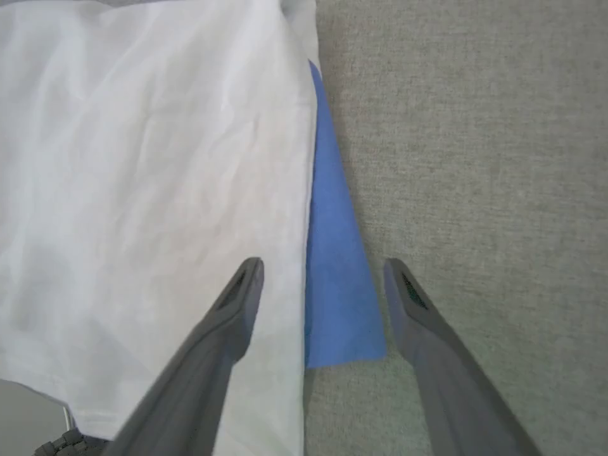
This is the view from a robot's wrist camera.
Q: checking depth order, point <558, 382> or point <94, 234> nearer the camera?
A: point <558, 382>
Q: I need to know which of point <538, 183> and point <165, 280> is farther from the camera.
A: point <165, 280>
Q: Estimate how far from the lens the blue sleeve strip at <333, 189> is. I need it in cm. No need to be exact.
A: 13
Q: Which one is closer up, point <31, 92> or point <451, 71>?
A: point <451, 71>
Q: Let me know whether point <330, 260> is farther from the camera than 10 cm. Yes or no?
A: yes
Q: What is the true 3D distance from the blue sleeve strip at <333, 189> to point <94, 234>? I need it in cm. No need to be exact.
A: 12
